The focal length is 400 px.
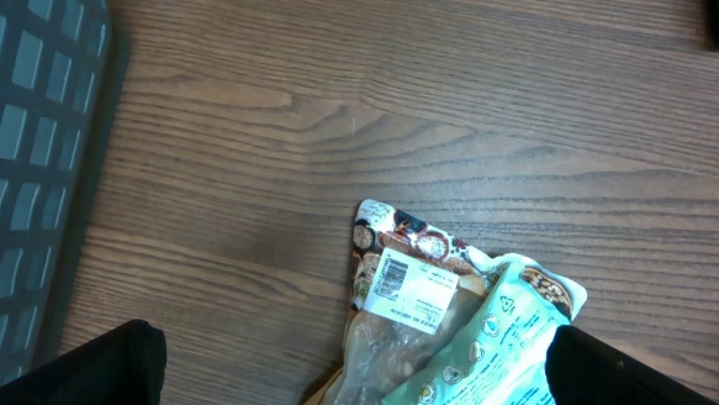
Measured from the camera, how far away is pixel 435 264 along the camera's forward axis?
0.249 metres

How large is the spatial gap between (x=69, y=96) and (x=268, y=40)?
13.3cm

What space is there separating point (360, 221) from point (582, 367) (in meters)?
0.186

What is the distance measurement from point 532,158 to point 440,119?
0.068 metres

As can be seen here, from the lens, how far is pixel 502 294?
0.784 ft

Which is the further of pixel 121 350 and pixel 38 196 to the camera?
pixel 38 196

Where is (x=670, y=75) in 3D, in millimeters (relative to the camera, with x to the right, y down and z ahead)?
(216, -88, 279)

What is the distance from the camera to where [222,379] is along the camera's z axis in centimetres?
27.4

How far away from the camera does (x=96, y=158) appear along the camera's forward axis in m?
0.284

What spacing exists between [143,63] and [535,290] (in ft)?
1.027

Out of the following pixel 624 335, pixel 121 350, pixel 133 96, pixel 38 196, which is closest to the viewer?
pixel 121 350

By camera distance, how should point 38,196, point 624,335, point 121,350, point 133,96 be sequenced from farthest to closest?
point 133,96
point 624,335
point 38,196
point 121,350

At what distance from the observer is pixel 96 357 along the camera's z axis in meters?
0.074

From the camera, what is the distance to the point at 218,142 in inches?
11.23

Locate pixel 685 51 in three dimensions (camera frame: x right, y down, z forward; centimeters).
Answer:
(22.7, -10.5, 28.0)

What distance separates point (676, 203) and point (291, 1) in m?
0.304

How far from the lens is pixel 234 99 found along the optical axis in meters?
0.287

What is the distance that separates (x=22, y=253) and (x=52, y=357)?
0.112 m

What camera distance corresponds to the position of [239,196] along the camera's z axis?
282 millimetres

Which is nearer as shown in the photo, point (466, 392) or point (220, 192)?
point (466, 392)

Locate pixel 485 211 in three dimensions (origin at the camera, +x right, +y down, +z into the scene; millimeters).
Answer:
(86, 6, 276)

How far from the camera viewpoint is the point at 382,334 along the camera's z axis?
0.238m

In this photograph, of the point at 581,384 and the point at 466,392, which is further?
the point at 466,392
